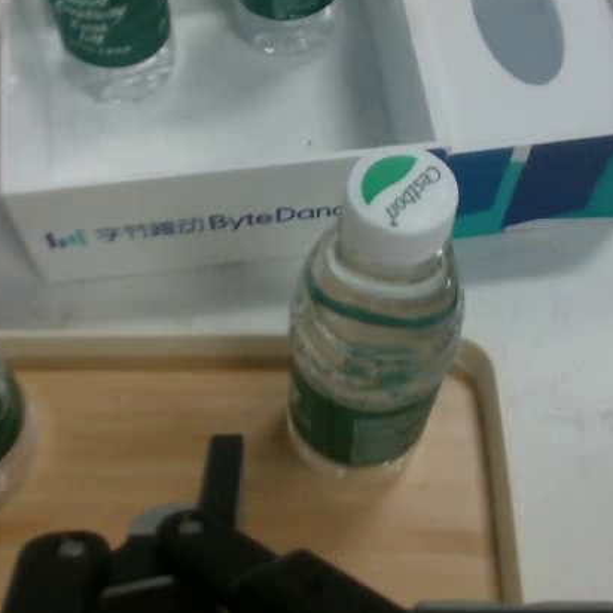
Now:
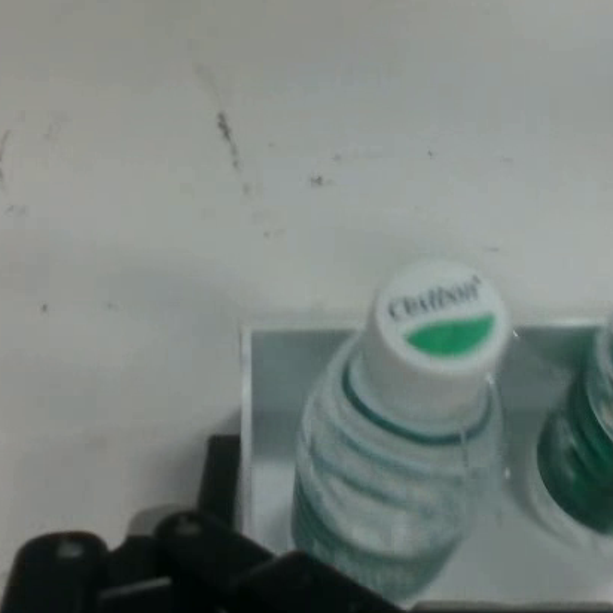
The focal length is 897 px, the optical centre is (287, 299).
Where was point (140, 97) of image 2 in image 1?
out of view
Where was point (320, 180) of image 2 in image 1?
out of view
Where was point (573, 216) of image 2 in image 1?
out of view
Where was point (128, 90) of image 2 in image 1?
out of view
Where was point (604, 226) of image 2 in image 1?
out of view
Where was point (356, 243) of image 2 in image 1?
out of view
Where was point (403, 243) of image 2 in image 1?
out of view
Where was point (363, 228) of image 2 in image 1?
out of view
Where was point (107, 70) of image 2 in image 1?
out of view
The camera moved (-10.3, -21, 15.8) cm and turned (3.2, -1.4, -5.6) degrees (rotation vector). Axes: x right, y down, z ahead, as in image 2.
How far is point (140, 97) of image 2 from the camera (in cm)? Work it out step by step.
Match in image 1: out of view, so can't triangulate
Depth by eye ≈ 48.4 cm
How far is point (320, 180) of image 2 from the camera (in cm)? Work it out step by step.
Match in image 1: out of view, so can't triangulate
Depth by eye ≈ 45.9 cm
